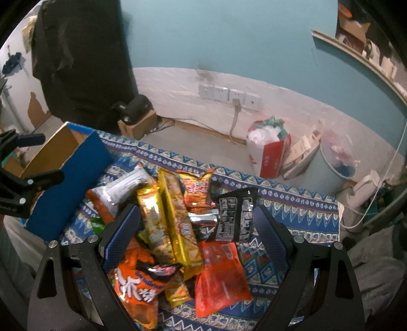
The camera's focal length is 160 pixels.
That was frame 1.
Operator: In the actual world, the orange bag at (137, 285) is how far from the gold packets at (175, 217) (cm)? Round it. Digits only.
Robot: 13
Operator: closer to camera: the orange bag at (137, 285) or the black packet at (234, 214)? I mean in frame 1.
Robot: orange bag
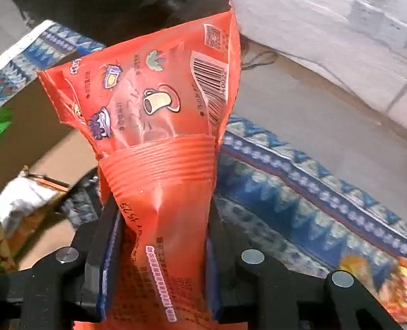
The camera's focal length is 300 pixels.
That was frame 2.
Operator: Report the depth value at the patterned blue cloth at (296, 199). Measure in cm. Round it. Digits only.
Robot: 33
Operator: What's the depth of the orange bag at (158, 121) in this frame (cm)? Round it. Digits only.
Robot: 9
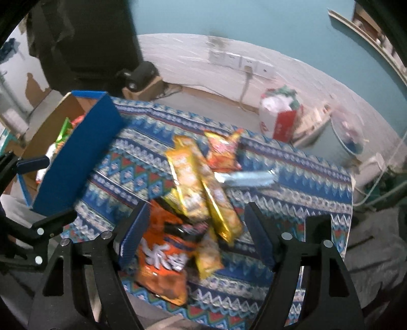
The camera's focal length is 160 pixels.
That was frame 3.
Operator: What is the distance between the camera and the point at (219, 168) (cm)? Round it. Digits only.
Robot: 29
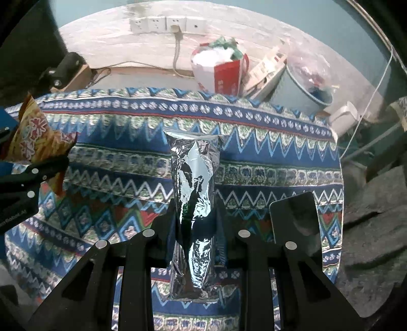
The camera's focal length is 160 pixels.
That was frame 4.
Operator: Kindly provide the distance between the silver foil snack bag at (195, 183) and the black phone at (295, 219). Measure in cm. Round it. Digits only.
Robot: 15
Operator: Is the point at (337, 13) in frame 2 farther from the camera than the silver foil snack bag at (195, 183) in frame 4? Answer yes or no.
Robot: yes
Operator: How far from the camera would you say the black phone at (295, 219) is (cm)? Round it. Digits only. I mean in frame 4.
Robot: 17
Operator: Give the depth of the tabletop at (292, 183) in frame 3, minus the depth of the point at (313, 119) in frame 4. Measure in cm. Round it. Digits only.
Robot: 8
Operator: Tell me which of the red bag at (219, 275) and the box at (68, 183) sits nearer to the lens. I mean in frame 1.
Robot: red bag
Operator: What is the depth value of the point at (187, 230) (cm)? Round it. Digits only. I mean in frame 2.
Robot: 9
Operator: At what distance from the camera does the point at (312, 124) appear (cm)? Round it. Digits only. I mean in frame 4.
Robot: 21
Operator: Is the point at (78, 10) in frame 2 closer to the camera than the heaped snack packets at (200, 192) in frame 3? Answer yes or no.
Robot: no
